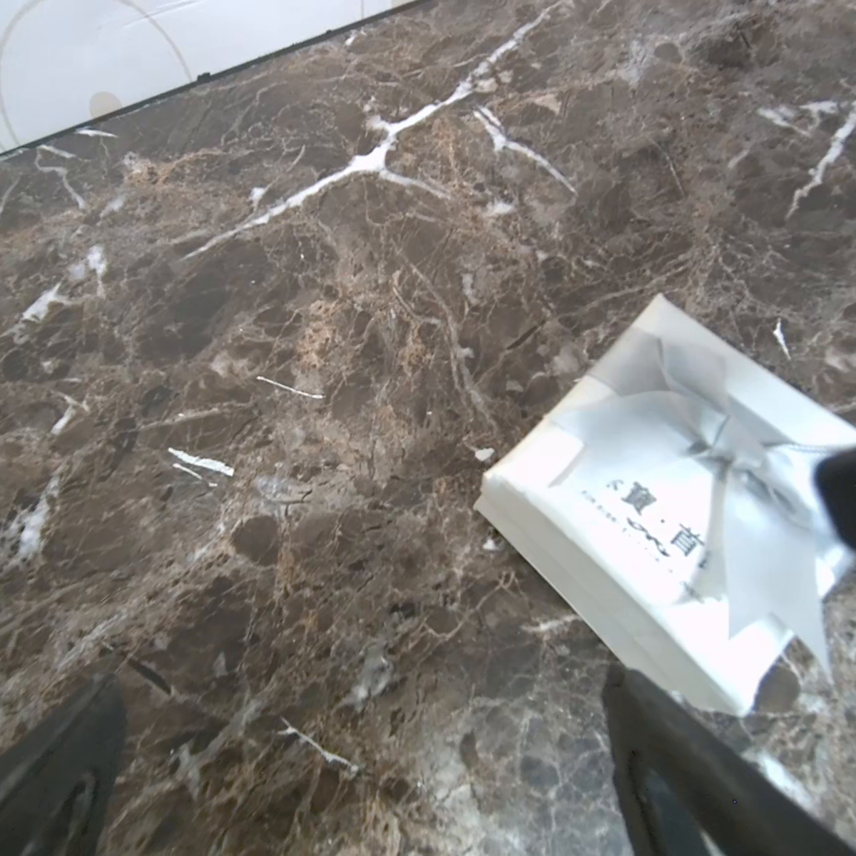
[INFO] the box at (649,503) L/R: right
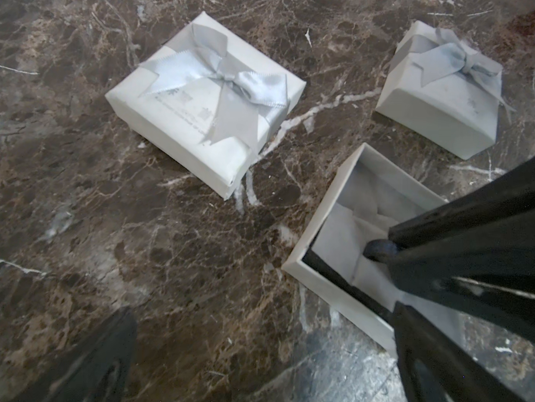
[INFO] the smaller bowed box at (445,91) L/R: right
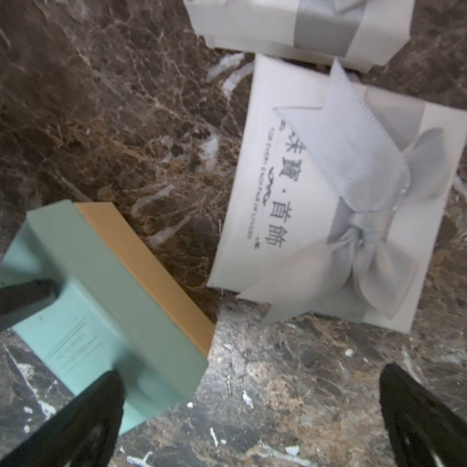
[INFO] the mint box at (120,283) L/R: left
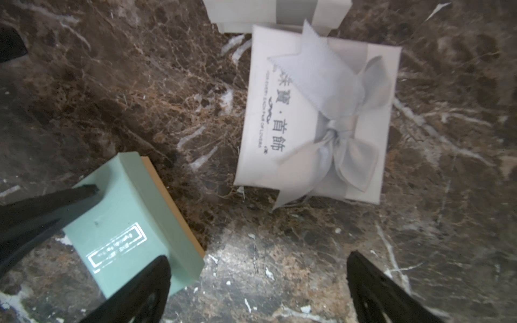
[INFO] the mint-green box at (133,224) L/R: left
